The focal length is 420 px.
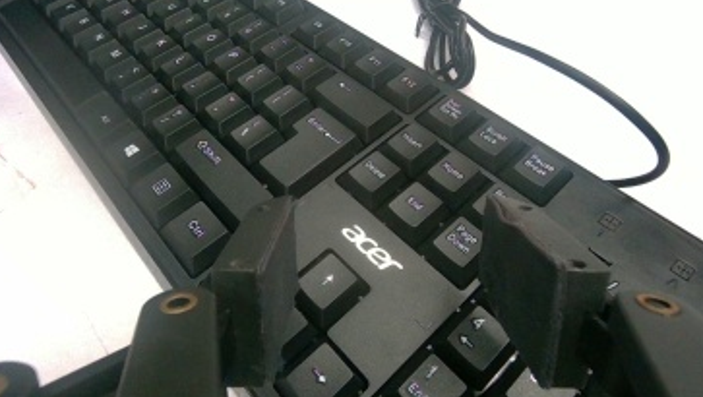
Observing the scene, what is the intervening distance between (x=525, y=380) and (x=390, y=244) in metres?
0.053

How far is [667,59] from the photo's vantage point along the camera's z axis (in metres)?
0.208

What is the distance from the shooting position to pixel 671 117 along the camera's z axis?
0.607ft

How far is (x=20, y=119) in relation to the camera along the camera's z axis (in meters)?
0.200

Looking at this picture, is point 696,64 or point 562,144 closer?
point 562,144

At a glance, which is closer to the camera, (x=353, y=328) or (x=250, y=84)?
(x=353, y=328)

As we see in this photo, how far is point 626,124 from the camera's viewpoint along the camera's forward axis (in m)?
0.183

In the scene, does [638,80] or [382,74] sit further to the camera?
[638,80]

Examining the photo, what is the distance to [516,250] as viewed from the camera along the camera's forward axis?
0.081m

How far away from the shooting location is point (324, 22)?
0.196 metres

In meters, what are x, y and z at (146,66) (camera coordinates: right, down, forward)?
(-0.095, -0.061, 0.194)

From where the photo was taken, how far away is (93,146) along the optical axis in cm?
16.6

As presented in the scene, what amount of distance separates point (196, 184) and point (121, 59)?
8.6cm

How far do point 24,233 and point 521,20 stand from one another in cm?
25.7

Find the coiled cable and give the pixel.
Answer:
(444, 31)

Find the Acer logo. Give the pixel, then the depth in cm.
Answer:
[370, 246], 13.4 cm

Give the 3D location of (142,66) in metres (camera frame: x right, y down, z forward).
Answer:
(-0.092, -0.058, 0.186)

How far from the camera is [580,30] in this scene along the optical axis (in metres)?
0.225

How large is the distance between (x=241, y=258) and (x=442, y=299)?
0.229 ft
